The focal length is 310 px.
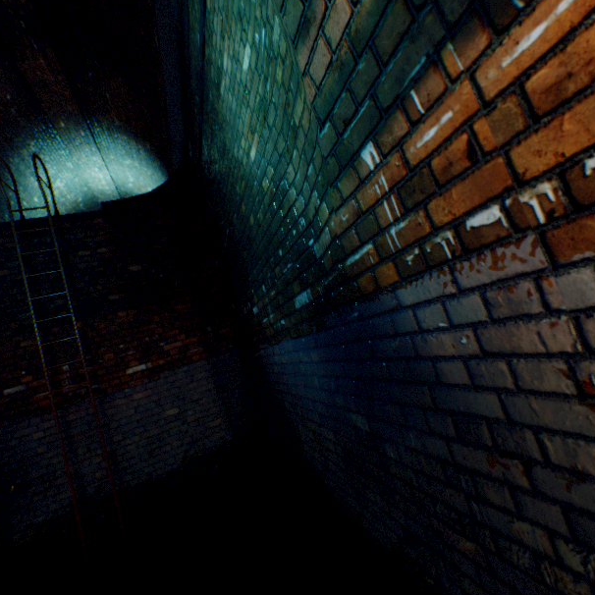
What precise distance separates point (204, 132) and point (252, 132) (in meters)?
1.83

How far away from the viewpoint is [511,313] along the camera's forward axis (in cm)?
75

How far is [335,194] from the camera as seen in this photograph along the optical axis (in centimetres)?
128

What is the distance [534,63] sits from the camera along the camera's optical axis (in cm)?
58

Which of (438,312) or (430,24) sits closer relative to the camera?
(430,24)

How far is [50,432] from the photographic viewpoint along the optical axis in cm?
417

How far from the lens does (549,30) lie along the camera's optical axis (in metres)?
0.54

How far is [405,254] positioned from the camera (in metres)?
1.03

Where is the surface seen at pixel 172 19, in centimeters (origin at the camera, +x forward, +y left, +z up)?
(379, 148, 329)

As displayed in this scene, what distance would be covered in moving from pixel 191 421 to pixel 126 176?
1065 cm

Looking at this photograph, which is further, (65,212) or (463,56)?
(65,212)

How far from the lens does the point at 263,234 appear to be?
2.51 m

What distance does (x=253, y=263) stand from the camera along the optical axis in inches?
119

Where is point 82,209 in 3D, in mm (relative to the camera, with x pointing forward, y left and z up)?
(12914, 8692, 3554)

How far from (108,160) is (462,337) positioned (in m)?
13.1

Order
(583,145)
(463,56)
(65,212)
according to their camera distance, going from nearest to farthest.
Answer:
(583,145) < (463,56) < (65,212)

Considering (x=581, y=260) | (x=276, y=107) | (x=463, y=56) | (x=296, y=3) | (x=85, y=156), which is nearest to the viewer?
(x=581, y=260)

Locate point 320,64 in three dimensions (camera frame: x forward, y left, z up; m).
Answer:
(1.07, -0.08, 0.79)

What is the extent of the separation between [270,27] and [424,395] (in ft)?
5.84

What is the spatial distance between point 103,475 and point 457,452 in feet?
16.0

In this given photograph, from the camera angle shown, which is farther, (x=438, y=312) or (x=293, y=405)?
(x=293, y=405)

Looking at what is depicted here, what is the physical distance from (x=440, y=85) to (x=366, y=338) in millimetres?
970

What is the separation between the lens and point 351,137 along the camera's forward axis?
108 cm
